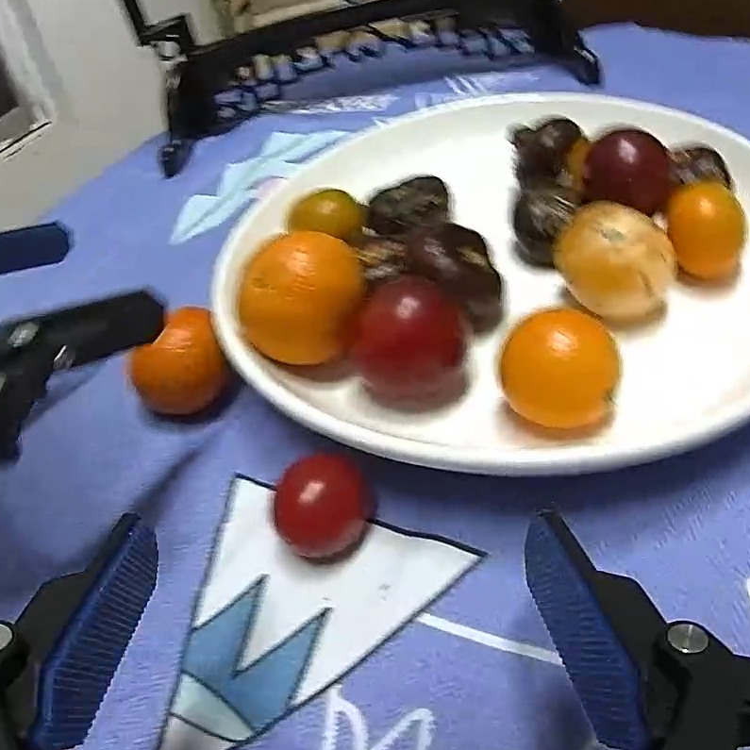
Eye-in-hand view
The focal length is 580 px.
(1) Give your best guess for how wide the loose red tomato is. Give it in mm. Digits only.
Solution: 29
